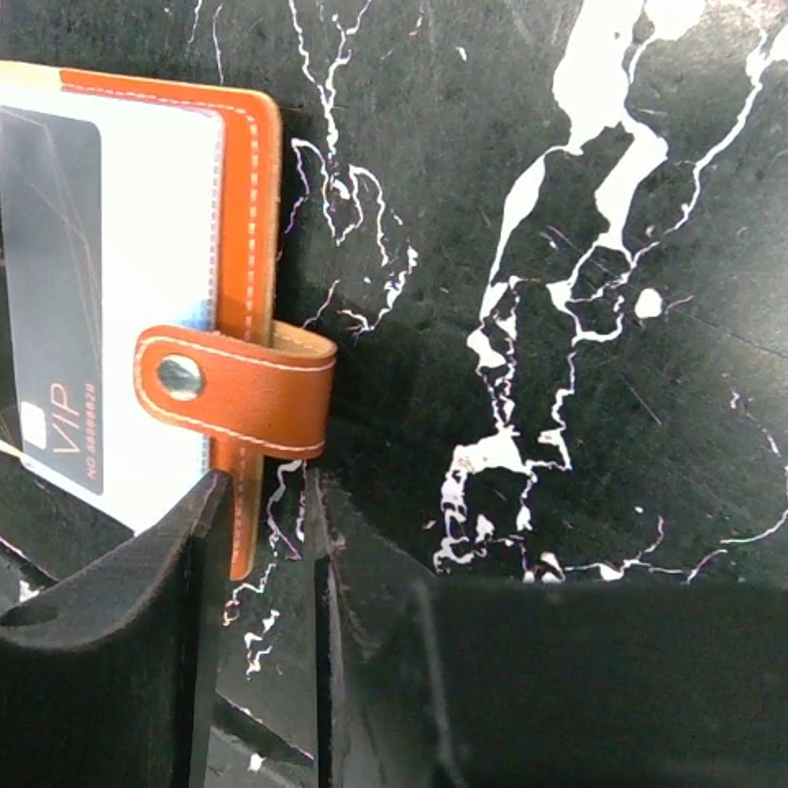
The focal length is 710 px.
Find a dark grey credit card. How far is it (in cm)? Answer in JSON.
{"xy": [46, 146], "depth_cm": 14.8}
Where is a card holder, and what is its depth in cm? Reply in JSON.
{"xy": [220, 376], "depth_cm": 13.6}
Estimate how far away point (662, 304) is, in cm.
11.5
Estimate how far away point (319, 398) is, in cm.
13.3
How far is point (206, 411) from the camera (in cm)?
14.0
